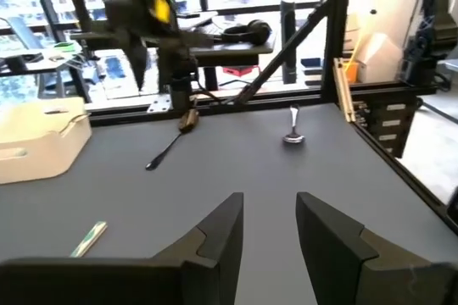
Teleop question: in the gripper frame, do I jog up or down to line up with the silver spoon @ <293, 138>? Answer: down
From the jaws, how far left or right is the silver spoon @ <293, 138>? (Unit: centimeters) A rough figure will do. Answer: 8 cm right
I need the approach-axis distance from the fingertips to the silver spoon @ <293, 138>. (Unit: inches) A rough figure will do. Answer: 16 in
